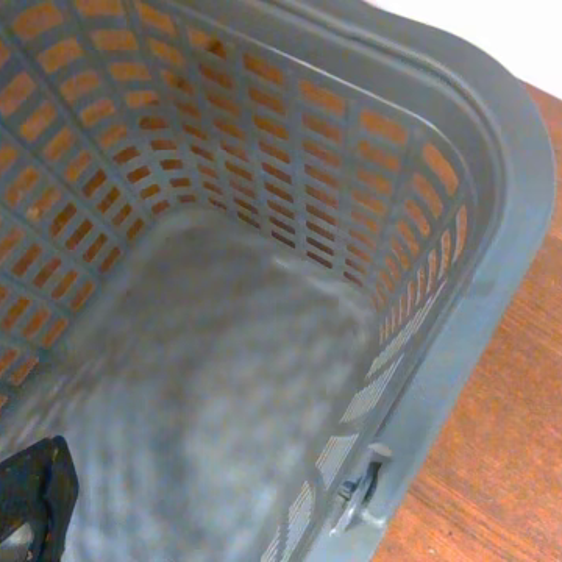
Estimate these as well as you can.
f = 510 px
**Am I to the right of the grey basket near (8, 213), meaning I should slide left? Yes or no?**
Yes.

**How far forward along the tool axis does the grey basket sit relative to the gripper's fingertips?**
236 millimetres.

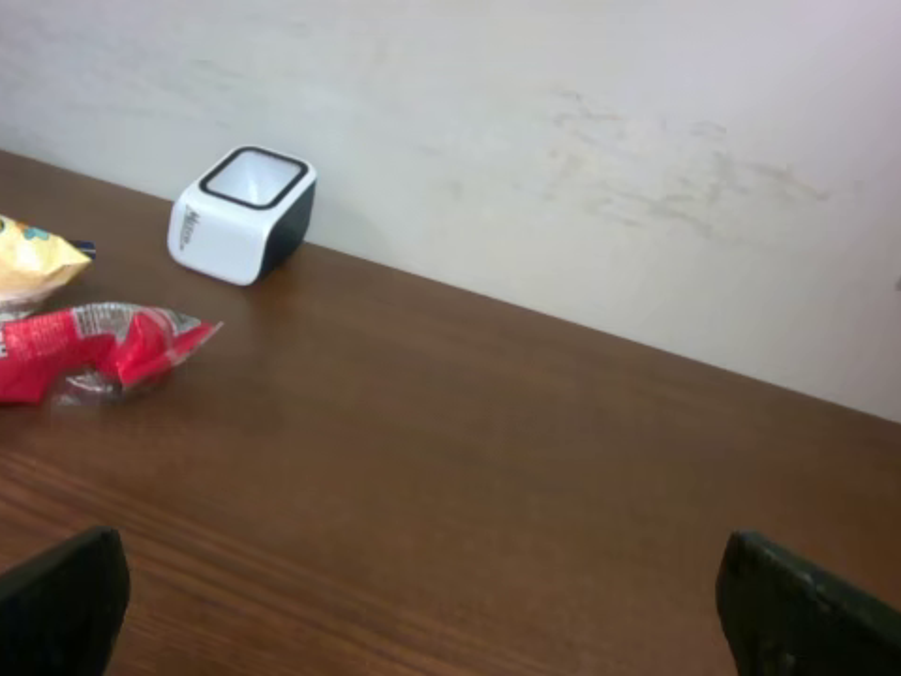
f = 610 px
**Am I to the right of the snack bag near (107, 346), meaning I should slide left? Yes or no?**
Yes.

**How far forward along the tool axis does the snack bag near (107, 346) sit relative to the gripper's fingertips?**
234 millimetres.

